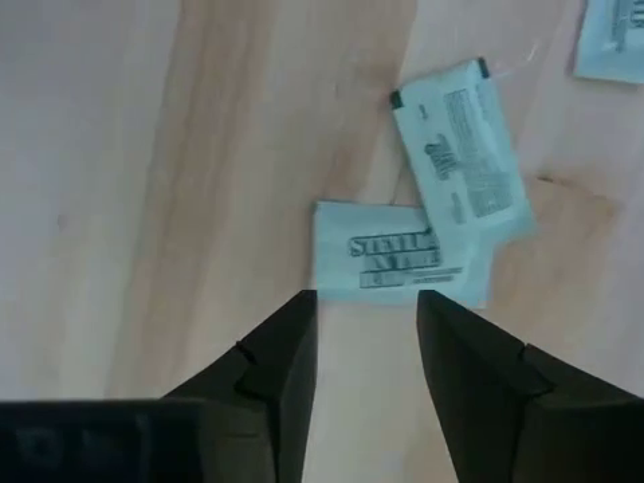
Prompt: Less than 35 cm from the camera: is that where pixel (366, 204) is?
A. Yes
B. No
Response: A

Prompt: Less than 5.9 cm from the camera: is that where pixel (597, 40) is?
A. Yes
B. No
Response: B

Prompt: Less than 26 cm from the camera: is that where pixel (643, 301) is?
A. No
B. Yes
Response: B

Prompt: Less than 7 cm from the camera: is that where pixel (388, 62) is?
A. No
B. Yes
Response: A

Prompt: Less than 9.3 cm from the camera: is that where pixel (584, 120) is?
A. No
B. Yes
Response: A

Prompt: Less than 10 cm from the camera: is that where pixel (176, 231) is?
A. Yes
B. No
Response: B

